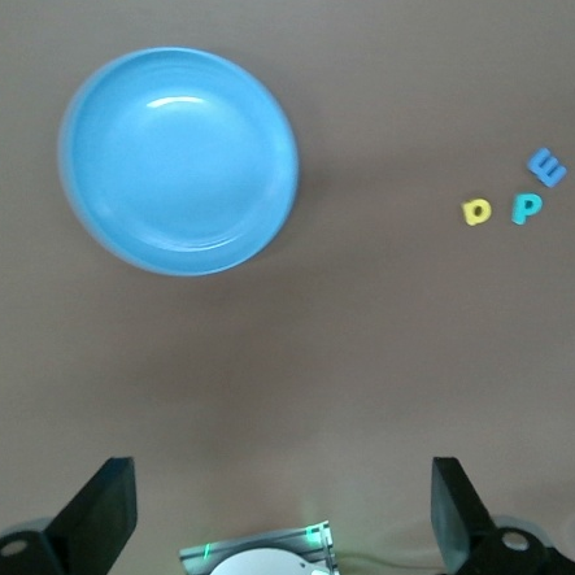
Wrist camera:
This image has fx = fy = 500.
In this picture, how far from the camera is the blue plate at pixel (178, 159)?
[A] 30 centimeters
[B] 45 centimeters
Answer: [B]
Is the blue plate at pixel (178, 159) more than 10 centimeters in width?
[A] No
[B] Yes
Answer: [B]
